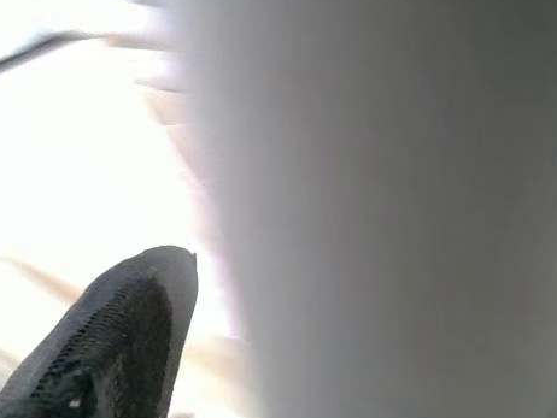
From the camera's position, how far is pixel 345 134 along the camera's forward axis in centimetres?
6.9

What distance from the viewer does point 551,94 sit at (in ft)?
0.265

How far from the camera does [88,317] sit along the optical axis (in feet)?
0.237

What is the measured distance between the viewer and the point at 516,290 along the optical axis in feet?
0.210

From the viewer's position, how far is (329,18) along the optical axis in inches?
3.38

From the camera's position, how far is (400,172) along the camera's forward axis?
64mm

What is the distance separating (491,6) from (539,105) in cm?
2.0

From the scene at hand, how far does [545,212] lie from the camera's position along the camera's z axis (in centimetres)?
6.9

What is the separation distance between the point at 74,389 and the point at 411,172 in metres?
0.052

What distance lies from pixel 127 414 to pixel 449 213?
50 mm

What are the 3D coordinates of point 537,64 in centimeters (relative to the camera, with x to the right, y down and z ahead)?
(4.1, -2.3, 7.5)

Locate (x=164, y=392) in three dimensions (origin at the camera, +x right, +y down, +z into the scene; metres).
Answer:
(-0.019, 0.030, 0.083)

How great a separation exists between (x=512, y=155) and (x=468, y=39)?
1.7cm

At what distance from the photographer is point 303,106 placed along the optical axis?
3.34 inches

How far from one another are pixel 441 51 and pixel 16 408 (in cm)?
6.6

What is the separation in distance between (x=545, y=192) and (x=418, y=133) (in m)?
0.024

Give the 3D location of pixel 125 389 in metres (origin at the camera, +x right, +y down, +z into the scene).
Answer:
(-0.021, 0.025, 0.070)

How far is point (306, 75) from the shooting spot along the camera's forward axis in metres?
0.087
